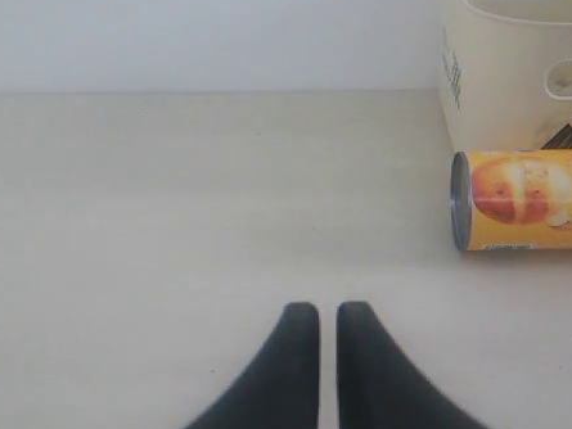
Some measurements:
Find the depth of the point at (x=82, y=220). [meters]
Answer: 0.498 m
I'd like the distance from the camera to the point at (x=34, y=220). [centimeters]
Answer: 50.2 cm
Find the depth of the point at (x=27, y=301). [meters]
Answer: 0.424 m
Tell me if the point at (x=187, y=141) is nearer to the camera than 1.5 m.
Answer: yep
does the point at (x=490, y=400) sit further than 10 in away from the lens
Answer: yep
